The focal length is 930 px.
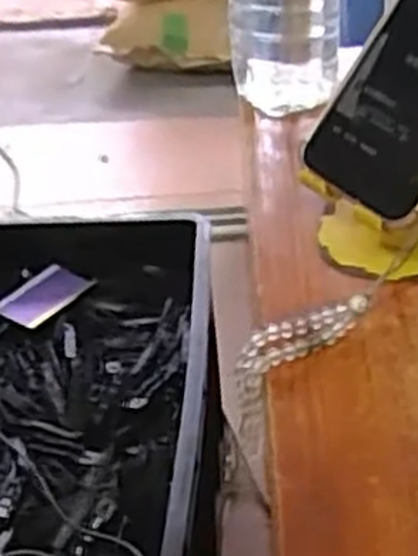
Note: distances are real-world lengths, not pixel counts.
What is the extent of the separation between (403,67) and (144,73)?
67.94 inches

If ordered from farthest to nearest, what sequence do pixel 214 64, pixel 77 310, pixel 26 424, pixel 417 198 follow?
pixel 214 64
pixel 77 310
pixel 26 424
pixel 417 198

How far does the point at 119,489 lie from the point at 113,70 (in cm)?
144.7

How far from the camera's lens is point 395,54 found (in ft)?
1.530

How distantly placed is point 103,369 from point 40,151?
39.20 inches

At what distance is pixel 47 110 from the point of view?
2.092 m

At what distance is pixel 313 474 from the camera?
368 millimetres

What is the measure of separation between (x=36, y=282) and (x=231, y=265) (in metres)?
0.581

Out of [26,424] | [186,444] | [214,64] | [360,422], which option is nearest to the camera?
[360,422]

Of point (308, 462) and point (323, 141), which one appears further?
point (323, 141)

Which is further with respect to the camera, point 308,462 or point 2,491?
point 2,491

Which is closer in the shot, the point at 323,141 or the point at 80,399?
the point at 323,141

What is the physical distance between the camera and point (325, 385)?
41.0cm

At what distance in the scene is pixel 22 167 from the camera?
6.073ft

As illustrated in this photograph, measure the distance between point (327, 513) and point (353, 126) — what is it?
20.4 cm

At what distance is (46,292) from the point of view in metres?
1.053

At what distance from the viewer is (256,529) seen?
3.590 feet

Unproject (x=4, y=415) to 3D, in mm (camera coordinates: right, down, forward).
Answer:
(-194, 133, 905)

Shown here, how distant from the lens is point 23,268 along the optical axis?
109.3cm

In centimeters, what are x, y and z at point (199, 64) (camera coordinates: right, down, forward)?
(-1.7, -45.7, 208.9)

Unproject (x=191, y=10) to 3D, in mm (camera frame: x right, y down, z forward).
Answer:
(-31, -562, 2059)

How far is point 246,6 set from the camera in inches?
22.83

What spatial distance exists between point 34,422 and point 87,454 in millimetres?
71
